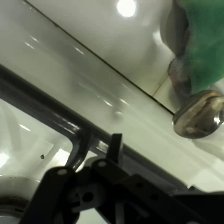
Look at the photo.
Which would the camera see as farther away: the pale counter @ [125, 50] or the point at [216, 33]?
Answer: The pale counter @ [125, 50].
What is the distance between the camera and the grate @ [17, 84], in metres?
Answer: Around 0.168 m.
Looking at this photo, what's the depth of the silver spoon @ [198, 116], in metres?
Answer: Around 0.177 m.
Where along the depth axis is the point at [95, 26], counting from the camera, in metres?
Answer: Around 0.163 m.
